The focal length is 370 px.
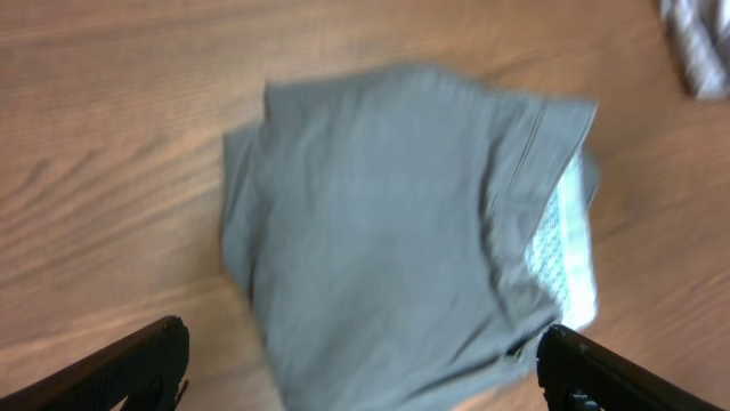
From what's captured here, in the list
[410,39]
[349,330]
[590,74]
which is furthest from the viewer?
[590,74]

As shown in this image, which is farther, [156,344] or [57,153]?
[57,153]

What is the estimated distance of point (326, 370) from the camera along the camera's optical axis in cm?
25.2

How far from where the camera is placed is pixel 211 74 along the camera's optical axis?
0.990ft

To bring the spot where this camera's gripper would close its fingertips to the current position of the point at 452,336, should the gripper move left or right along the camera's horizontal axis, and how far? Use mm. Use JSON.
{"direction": "right", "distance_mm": 64}

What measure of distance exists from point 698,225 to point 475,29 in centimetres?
33.3

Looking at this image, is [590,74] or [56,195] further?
[590,74]

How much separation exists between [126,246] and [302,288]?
0.481 feet

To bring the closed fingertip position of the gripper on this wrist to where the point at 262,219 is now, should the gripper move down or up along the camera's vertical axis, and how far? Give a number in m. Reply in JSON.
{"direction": "up", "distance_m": 0.024}

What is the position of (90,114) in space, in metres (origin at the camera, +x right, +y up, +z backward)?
(-0.211, 0.070, -0.280)

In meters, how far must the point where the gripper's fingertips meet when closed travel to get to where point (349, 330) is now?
0.168

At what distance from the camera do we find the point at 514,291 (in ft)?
0.940

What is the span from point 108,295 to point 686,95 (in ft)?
1.982

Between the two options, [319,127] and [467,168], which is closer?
[319,127]

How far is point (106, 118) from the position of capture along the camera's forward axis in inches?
11.14

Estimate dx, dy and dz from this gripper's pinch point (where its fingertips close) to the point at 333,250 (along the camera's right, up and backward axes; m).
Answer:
(-0.022, 0.003, -0.163)

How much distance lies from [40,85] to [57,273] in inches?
5.55

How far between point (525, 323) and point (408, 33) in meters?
0.269

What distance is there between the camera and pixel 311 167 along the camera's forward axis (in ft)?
0.859

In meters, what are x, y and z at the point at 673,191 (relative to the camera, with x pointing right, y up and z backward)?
(0.339, 0.017, -0.405)

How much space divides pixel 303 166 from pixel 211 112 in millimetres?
103

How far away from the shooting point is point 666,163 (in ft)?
1.326

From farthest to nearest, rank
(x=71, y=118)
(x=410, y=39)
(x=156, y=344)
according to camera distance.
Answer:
1. (x=410, y=39)
2. (x=71, y=118)
3. (x=156, y=344)

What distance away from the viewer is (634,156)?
39.5 cm

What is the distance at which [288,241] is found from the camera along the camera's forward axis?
0.835ft

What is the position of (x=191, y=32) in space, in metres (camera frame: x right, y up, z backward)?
(-0.143, 0.142, -0.300)

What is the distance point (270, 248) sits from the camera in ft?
0.836
